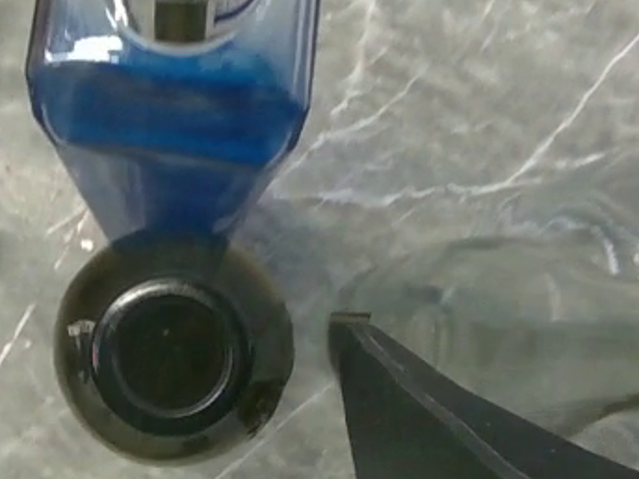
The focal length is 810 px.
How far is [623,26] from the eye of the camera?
49.4cm

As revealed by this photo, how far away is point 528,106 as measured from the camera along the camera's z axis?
1.567ft

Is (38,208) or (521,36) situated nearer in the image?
(38,208)

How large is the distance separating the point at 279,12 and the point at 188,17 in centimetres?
2.9

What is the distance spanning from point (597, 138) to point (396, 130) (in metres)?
0.114

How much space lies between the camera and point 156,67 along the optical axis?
15.6cm

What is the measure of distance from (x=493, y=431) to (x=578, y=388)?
150 millimetres

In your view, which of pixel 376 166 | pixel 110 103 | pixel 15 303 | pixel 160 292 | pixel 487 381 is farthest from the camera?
pixel 376 166

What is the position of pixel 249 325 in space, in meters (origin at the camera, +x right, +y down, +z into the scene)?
(-0.013, 0.016, 0.147)

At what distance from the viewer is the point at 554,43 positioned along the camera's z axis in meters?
0.485

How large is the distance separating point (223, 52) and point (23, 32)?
0.318m

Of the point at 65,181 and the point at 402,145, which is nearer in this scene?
the point at 65,181

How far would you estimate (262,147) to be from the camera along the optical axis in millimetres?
180

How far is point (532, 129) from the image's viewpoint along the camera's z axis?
47.6cm

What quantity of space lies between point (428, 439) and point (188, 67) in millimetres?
93

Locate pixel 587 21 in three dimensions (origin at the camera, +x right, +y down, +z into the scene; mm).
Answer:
(150, -125, 491)

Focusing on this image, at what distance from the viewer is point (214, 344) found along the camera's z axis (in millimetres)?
142

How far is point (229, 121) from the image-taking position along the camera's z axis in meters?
0.171

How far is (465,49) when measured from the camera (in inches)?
18.70

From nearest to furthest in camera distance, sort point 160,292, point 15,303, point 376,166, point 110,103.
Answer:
point 160,292 → point 110,103 → point 15,303 → point 376,166

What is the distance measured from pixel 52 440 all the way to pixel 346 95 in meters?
0.246

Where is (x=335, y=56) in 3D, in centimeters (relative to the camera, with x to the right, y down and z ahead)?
(0.7, -10.3, 46.0)

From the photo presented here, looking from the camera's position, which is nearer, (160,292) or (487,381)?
(160,292)
